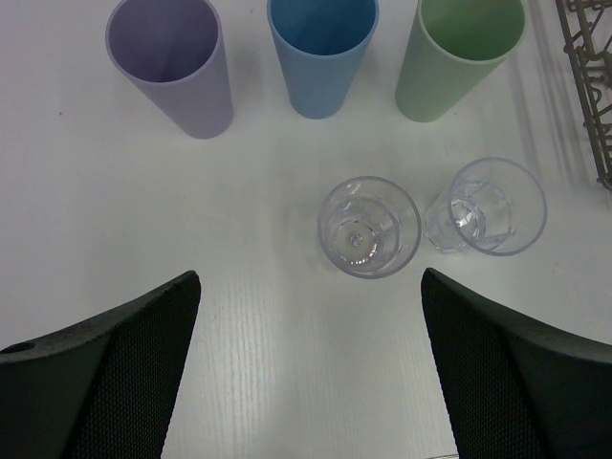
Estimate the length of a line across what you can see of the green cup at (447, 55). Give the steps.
Physical span ≈ 7.4 cm
Edges: (408, 46), (495, 67)
Span in the image = √((495 - 408)² + (67 - 46)²) = 89 px
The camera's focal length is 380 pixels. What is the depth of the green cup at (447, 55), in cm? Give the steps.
Depth = focal length × physical span / span in the image = 380 × 7.4 / 89 = 31.6 cm
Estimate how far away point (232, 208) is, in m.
0.39
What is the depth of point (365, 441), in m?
0.35
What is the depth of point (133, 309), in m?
0.10
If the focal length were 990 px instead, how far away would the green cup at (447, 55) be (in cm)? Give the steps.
Depth = focal length × physical span / span in the image = 990 × 7.4 / 89 = 82.3 cm
